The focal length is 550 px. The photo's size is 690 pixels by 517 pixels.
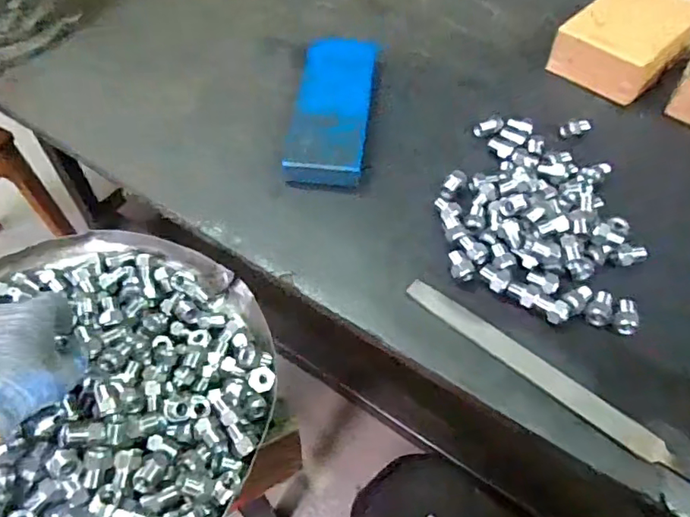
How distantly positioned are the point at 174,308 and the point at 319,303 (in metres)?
0.154

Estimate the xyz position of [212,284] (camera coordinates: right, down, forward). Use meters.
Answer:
(-0.142, 0.028, 0.579)

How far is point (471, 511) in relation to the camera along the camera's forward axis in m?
0.596

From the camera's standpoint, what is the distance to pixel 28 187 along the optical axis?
93.7 centimetres

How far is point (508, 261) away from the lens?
546mm

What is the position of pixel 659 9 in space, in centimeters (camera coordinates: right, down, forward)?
(39.6, -31.3, 72.1)

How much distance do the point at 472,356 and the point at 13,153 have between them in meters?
0.814

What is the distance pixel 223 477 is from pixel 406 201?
0.343 metres

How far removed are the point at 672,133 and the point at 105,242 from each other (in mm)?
687

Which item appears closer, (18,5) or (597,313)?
(597,313)

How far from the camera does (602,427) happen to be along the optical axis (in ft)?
1.529

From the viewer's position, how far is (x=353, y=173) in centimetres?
60.3

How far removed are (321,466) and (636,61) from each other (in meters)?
0.815

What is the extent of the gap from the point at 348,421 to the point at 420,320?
59.8 centimetres

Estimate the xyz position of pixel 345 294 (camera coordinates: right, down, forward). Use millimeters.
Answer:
(0, 37, 548)

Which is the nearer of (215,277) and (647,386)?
(647,386)

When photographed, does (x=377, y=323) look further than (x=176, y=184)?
No

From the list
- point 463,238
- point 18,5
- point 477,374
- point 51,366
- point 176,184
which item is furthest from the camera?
point 18,5

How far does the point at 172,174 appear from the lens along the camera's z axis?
66.0 cm

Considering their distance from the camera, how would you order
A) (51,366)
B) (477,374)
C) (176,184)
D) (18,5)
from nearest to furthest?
(51,366), (477,374), (176,184), (18,5)

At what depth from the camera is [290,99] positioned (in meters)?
0.671

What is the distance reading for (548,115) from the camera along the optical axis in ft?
2.272

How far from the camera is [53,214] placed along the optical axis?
100.8 centimetres
